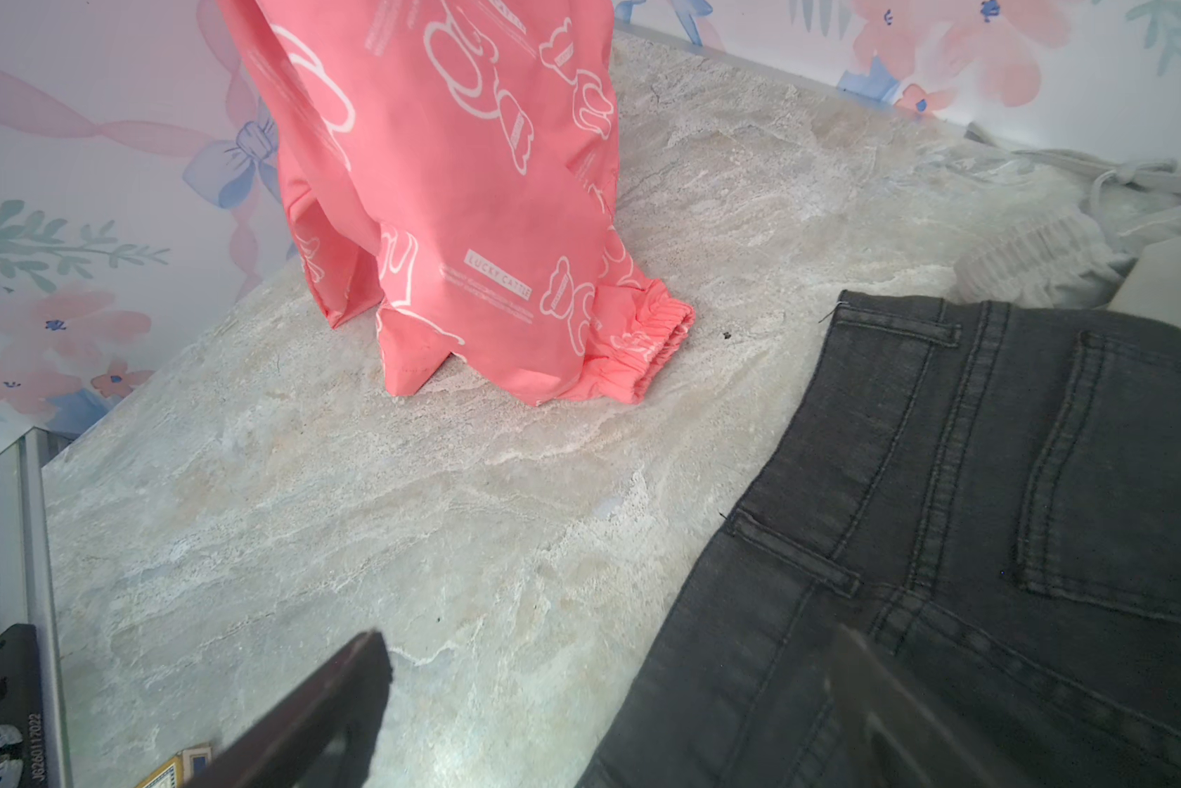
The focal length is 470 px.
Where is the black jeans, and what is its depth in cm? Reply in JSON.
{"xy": [1032, 496], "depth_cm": 21.2}
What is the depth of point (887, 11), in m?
0.356
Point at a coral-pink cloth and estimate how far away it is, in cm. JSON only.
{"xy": [431, 77], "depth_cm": 17.7}
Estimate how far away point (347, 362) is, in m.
0.397
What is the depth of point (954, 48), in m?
0.340
